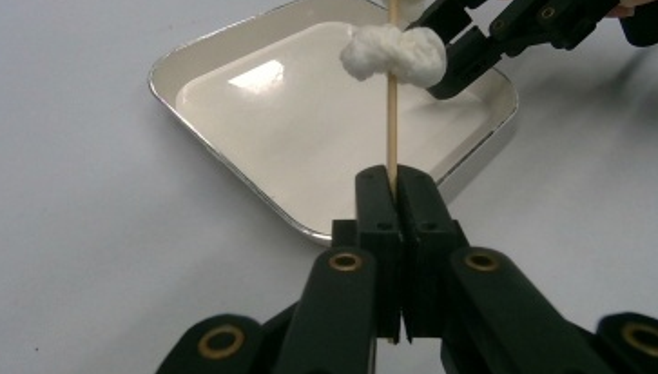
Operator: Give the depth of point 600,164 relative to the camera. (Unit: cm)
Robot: 19.9
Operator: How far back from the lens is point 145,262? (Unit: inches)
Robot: 6.1
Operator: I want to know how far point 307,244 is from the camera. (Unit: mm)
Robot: 162
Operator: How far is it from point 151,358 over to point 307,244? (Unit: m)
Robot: 0.066
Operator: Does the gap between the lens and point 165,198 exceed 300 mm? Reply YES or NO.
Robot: NO
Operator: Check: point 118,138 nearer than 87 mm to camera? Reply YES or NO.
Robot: NO
